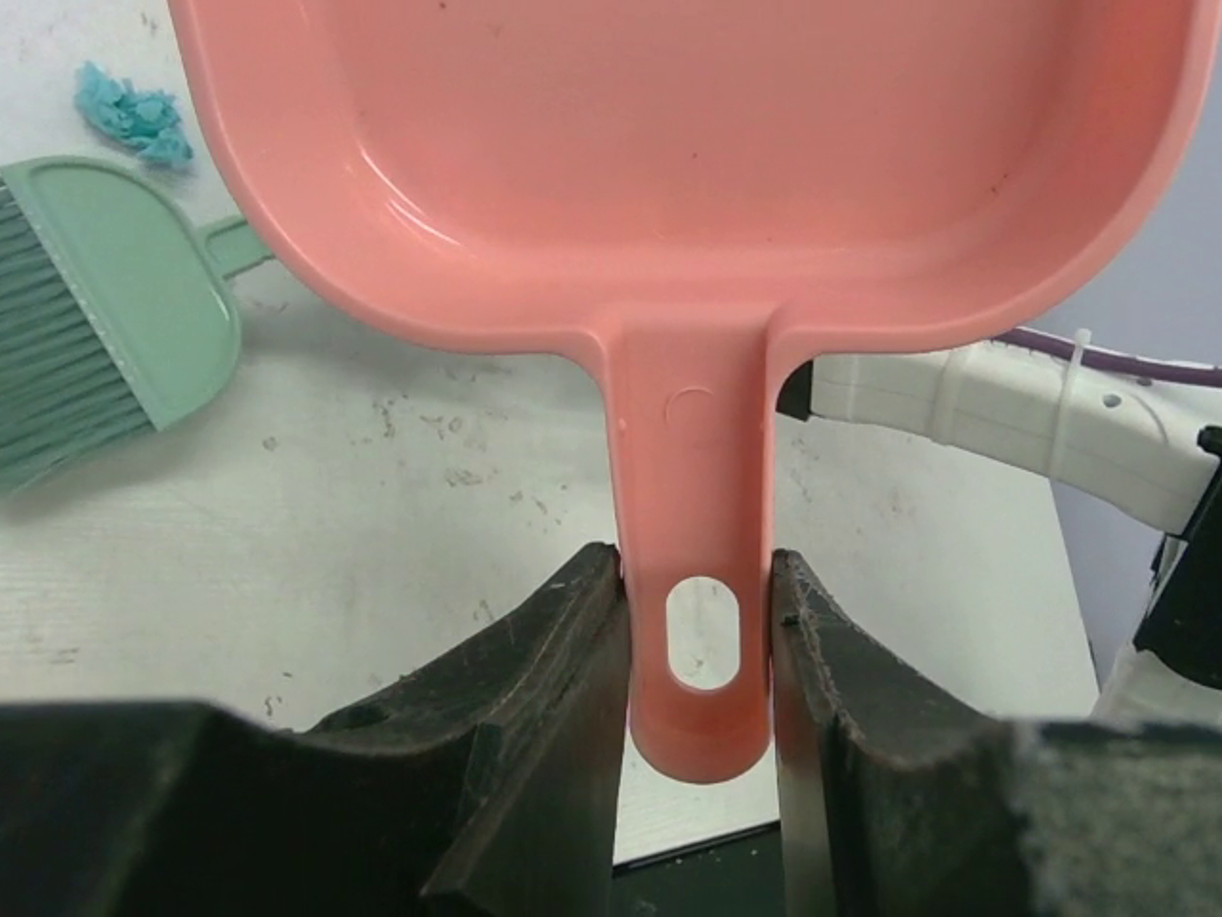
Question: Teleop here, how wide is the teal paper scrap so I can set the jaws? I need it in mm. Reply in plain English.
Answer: The breadth of the teal paper scrap is about 32 mm.

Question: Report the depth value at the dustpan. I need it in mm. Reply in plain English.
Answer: The image puts the dustpan at a depth of 138 mm.

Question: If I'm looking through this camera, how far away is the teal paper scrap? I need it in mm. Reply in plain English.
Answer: Relative to the camera, the teal paper scrap sits at a depth of 410 mm.

